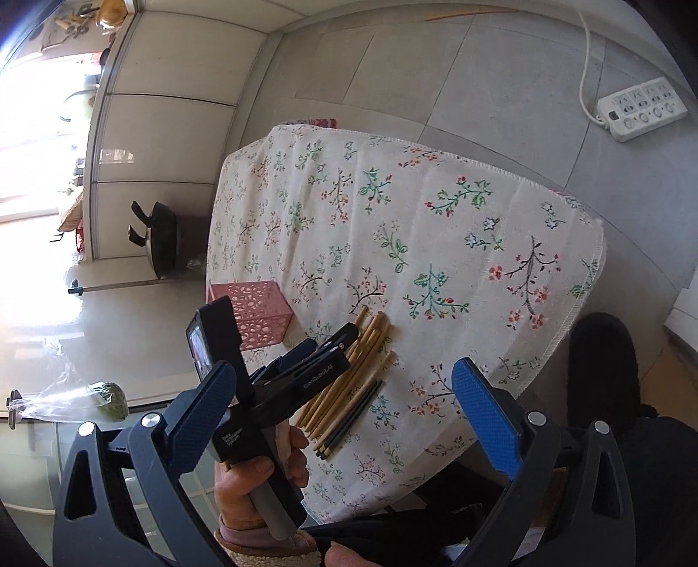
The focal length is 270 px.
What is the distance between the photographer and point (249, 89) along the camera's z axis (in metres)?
0.936

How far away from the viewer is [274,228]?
0.375 m

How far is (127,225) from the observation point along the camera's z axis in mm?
948

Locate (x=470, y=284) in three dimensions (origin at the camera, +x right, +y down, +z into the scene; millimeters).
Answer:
(90, -3, 177)

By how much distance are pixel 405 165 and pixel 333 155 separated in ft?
0.320

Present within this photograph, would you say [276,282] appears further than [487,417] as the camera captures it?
Yes

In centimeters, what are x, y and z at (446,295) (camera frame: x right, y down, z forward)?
(7.7, 0.5, 19.3)

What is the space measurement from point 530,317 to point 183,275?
51.74 inches

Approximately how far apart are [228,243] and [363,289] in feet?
1.219

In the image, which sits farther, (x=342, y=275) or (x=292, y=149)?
(x=292, y=149)

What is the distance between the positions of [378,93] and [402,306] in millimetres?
566

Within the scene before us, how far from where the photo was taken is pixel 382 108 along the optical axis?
518mm

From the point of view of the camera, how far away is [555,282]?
132 millimetres

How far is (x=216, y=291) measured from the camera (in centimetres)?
31.7

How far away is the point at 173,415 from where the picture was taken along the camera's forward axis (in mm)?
67

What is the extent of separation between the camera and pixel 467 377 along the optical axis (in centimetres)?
9.5

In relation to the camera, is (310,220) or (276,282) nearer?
(310,220)

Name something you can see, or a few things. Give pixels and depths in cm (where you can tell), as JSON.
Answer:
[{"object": "white power strip", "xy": [641, 109]}, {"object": "plastic bag", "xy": [87, 399]}, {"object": "dark pan", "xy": [162, 244], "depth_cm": 87.8}, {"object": "chopsticks", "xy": [349, 384], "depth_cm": 28.0}, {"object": "cloth-covered table", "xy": [436, 183], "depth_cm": 18.8}, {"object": "basket", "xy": [262, 314], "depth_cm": 32.6}]
